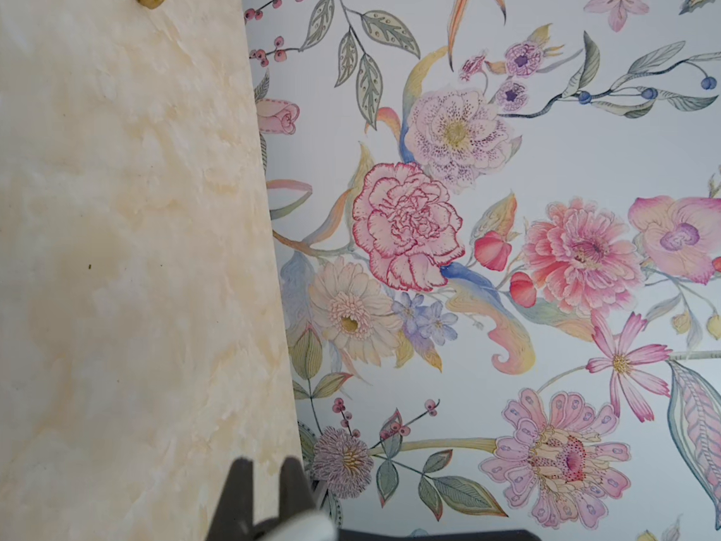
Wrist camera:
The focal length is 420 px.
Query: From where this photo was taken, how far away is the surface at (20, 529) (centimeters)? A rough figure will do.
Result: approx. 17 cm
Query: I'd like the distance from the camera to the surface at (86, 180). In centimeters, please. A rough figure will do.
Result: approx. 22 cm
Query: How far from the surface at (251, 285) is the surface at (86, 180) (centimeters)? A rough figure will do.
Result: approx. 23 cm
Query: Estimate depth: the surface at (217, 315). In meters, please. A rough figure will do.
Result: approx. 0.36 m
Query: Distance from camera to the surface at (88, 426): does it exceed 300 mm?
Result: no
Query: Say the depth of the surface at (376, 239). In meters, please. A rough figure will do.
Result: approx. 0.58 m
